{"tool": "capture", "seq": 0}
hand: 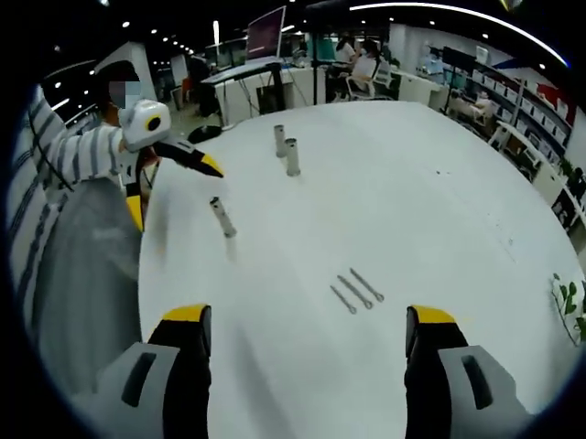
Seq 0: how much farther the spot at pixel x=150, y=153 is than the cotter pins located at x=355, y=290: 33 mm
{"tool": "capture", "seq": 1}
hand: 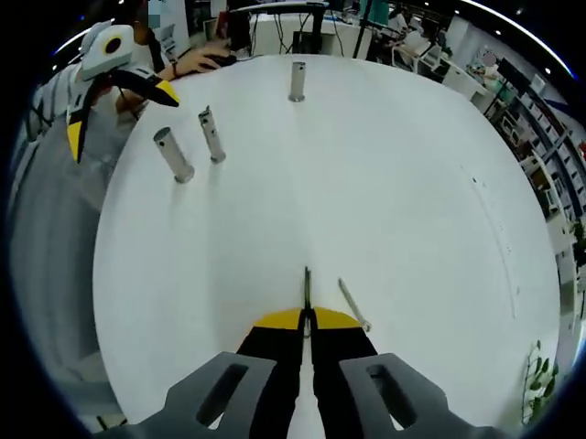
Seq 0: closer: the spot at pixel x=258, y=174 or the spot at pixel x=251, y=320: the spot at pixel x=251, y=320
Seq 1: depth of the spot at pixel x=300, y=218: 175 mm
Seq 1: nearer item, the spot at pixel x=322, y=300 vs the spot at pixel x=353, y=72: the spot at pixel x=322, y=300
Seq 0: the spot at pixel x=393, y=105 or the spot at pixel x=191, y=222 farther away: the spot at pixel x=393, y=105
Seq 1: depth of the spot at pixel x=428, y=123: 285 mm
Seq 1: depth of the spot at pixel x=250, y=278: 149 mm
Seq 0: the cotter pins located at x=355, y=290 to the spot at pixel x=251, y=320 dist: 115 mm
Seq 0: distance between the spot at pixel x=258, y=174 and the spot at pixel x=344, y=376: 329 mm
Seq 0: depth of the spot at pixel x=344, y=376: 138 mm
